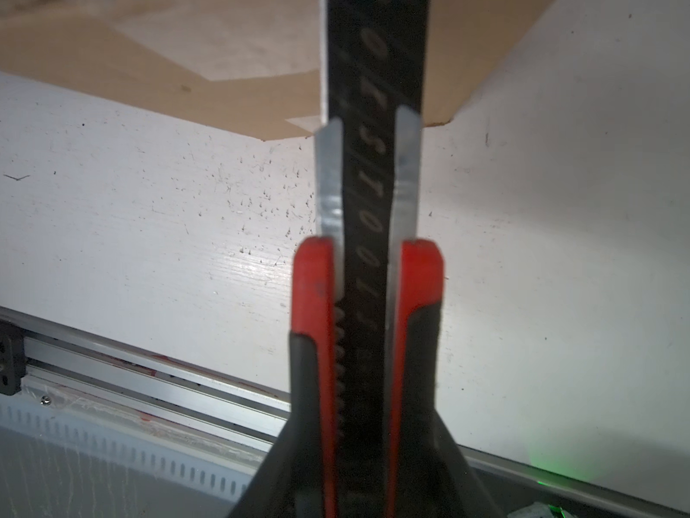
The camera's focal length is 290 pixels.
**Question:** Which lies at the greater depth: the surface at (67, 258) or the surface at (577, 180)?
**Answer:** The surface at (67, 258)

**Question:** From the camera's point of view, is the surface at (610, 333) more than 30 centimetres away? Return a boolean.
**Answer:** False

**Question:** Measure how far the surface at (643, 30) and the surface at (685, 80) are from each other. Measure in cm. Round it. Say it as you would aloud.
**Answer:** Four centimetres

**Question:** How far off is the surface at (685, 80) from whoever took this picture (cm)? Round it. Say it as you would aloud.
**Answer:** Sixteen centimetres

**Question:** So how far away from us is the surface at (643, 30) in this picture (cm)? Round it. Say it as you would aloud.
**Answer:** Sixteen centimetres

